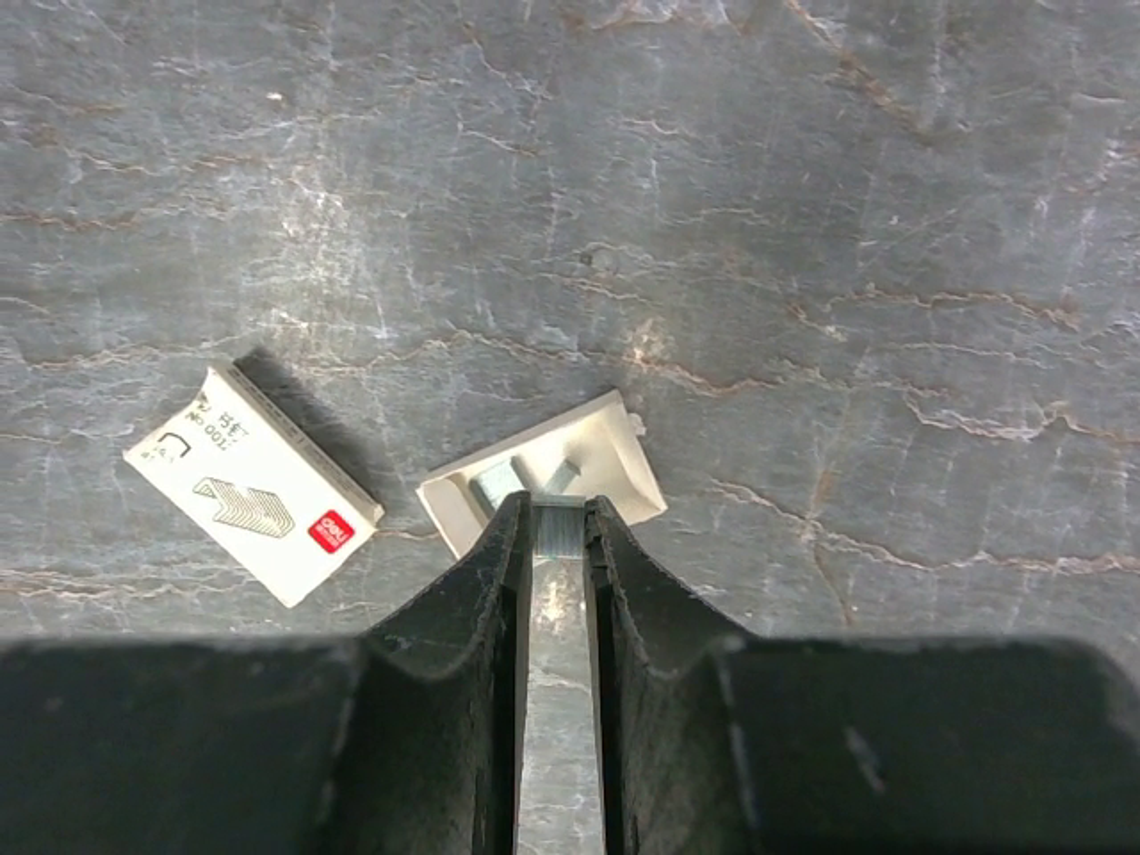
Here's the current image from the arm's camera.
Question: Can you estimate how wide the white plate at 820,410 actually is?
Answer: Not in this picture.

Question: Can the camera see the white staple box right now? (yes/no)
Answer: Yes.

